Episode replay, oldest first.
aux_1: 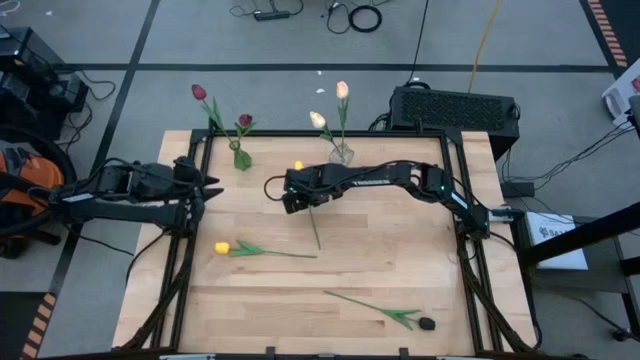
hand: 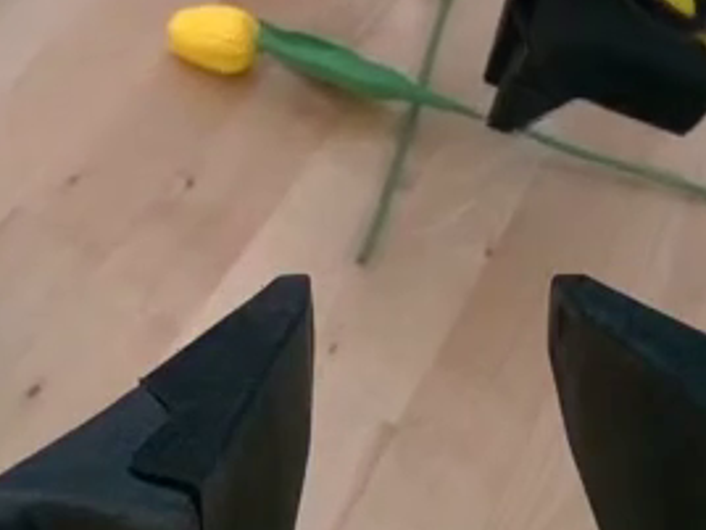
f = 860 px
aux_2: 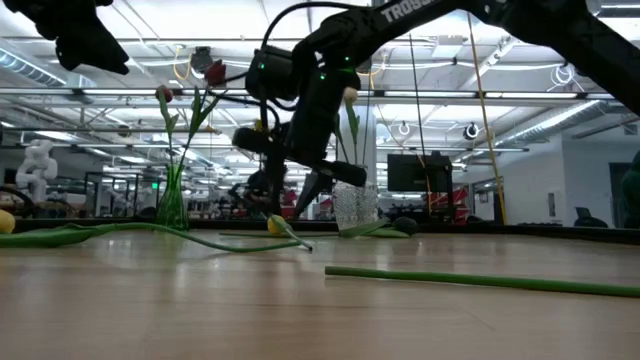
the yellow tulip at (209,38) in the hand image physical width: 4.4 cm.
